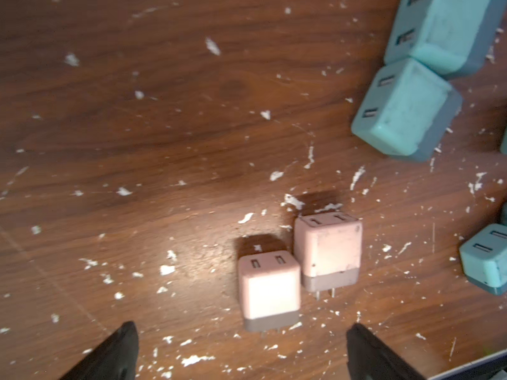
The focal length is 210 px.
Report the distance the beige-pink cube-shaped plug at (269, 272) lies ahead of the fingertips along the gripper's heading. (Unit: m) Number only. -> 0.04
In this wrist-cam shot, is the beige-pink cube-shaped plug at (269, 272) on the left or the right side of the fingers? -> right
